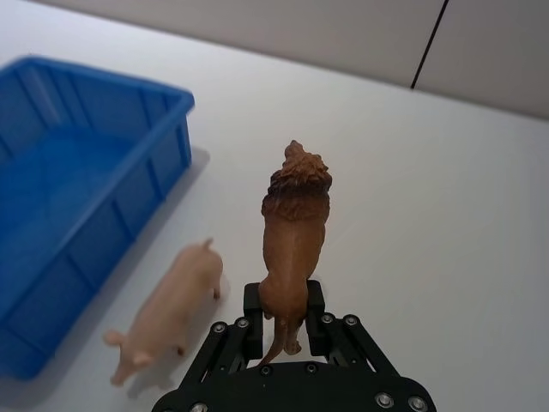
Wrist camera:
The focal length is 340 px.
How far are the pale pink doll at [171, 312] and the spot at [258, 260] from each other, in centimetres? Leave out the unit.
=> 9.2
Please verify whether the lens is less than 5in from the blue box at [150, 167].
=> no
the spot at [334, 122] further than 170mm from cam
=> yes
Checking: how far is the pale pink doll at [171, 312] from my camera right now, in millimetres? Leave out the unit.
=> 192
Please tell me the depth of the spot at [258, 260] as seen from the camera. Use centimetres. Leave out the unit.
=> 26.9
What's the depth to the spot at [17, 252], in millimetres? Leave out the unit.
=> 259
